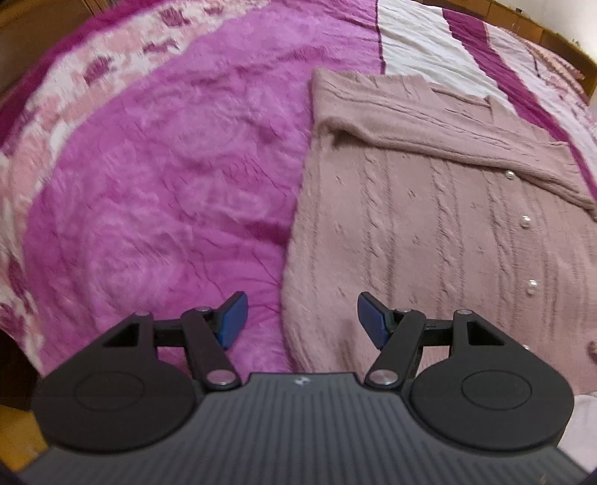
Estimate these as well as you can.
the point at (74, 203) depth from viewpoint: 207 mm.
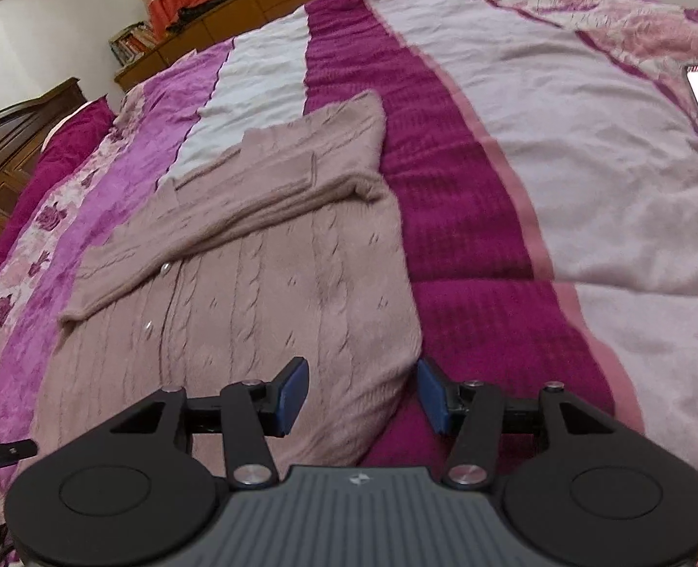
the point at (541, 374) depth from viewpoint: 131 mm.
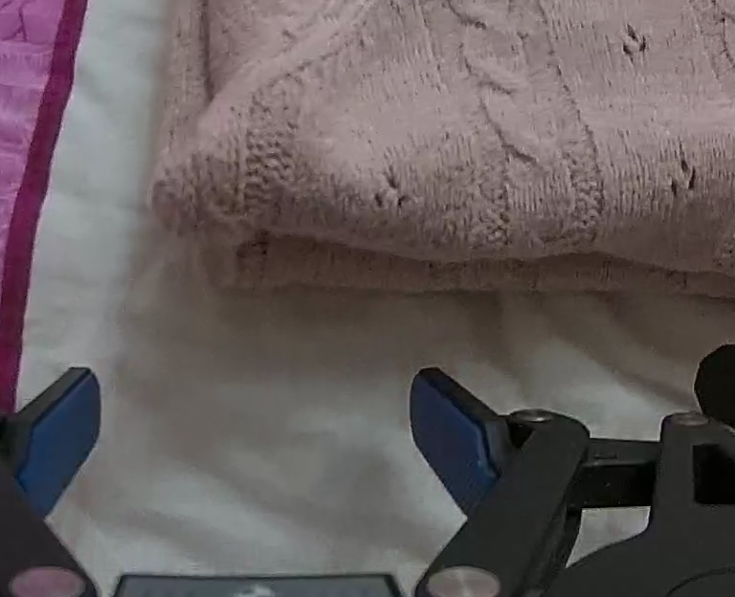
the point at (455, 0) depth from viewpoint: 184 mm.
